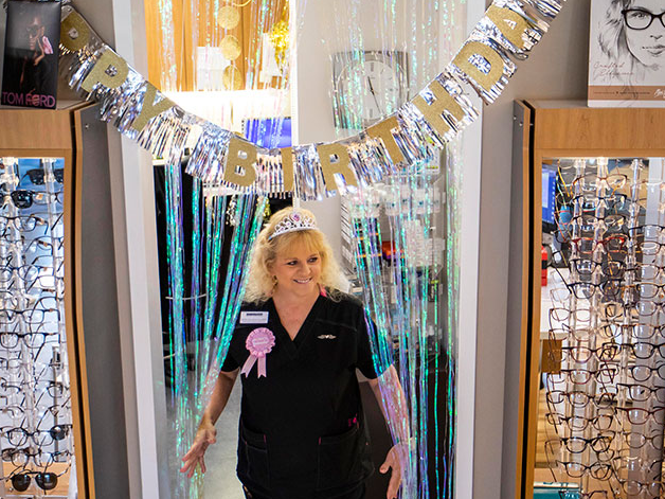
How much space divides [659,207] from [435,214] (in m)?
0.59

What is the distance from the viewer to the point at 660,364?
2398mm

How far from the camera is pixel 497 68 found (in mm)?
2242

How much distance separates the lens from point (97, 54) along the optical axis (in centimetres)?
223

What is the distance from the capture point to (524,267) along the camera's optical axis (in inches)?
86.6

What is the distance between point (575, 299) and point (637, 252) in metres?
0.20

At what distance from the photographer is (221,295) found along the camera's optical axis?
7.75ft

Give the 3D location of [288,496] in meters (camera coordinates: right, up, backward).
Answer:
(-0.12, -0.68, -2.35)

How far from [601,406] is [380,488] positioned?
1166mm

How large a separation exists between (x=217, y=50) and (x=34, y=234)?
2.30ft

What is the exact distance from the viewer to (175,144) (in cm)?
227

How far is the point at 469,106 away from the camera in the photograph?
7.47 ft

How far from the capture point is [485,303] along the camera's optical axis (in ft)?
8.21

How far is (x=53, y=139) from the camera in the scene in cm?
210

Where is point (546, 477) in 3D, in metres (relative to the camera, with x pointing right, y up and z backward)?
(0.60, -0.64, -2.43)

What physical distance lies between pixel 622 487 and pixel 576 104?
1108mm

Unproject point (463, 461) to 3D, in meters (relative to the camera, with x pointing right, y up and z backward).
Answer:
(0.39, -0.64, -2.59)

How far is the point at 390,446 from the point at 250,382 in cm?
103
